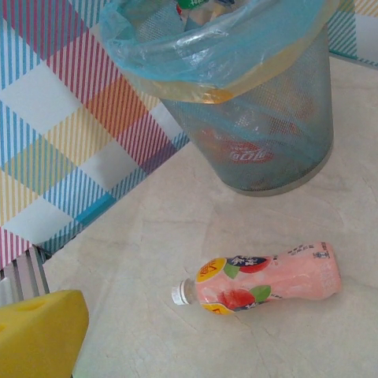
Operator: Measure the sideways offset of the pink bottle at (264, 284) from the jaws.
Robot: right 29mm
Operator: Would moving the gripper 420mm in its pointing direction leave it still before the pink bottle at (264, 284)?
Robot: no
